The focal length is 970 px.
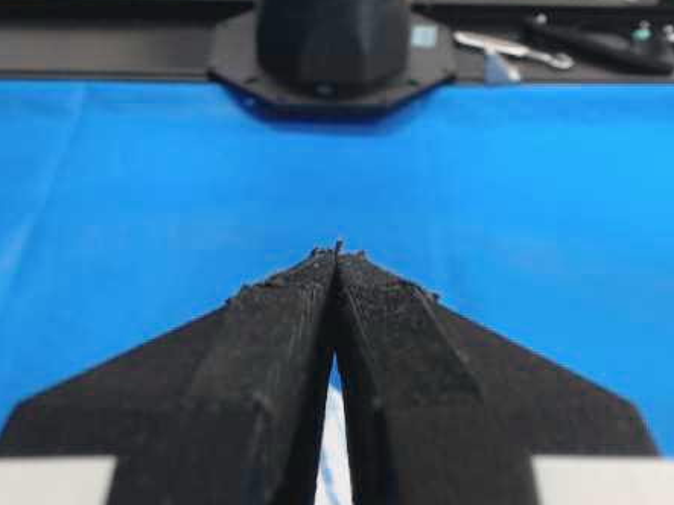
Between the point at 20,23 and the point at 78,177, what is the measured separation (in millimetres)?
306

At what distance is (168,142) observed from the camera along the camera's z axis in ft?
2.393

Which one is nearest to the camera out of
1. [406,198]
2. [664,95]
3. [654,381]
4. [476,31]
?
[654,381]

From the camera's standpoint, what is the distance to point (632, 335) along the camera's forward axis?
561mm

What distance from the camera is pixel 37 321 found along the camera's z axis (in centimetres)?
56.3

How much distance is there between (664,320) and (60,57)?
56.6cm

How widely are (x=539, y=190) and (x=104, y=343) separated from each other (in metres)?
0.321

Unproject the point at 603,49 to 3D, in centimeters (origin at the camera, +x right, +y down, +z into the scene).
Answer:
(24.3, -18.5, 88.5)

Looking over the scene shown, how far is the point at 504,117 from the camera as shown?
0.772 meters

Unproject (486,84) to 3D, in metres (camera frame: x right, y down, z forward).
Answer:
(0.126, -0.143, 0.822)

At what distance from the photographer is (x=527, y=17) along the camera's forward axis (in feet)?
3.100

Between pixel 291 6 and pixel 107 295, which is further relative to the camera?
pixel 291 6

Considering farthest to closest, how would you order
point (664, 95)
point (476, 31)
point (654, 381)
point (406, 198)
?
point (476, 31), point (664, 95), point (406, 198), point (654, 381)

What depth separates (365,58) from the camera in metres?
0.767

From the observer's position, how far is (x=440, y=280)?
601 millimetres

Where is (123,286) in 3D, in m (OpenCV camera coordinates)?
(-0.130, 0.021, 0.590)

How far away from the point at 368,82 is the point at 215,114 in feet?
0.413

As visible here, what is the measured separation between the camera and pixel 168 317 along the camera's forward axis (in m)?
0.566

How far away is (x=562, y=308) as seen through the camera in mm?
582

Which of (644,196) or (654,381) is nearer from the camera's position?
(654,381)

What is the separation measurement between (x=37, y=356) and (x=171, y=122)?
27.0 centimetres

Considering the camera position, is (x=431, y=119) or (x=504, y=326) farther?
(x=431, y=119)

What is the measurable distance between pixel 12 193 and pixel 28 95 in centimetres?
14.8
